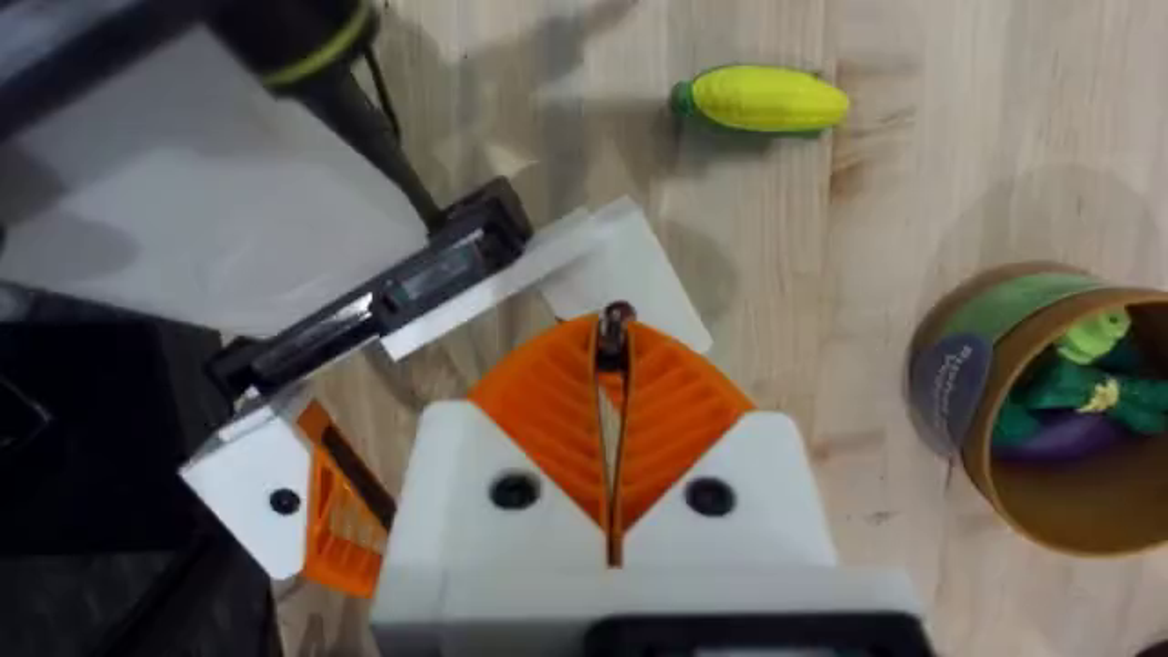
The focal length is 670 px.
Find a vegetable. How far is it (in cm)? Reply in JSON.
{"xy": [758, 97], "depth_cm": 33.6}
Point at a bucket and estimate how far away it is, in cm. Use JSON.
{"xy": [1059, 504], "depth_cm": 36.6}
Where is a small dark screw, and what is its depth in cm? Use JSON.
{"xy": [614, 329], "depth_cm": 18.6}
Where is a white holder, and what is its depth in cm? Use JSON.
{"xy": [603, 256], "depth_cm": 20.4}
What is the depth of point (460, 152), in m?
0.367
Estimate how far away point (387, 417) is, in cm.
41.0
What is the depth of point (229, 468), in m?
0.216
